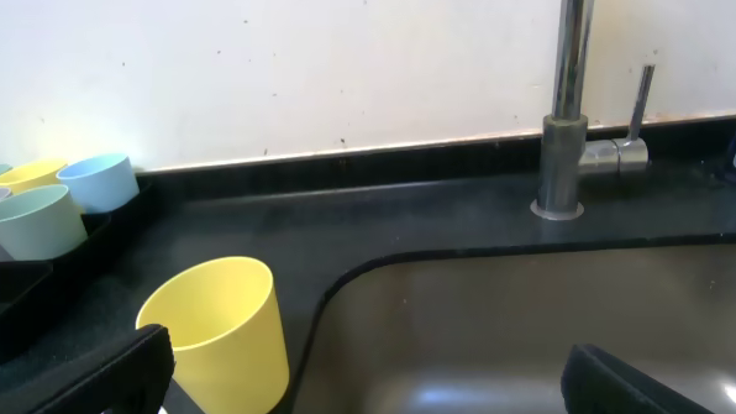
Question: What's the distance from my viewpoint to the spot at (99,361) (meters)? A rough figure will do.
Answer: 0.08 m

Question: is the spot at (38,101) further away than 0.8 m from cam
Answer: no

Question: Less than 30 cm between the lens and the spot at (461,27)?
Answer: no

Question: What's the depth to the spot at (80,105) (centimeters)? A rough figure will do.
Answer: 50 cm

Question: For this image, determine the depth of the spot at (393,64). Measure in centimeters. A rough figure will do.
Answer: 45 cm

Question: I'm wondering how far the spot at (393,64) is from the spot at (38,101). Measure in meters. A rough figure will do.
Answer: 0.45 m

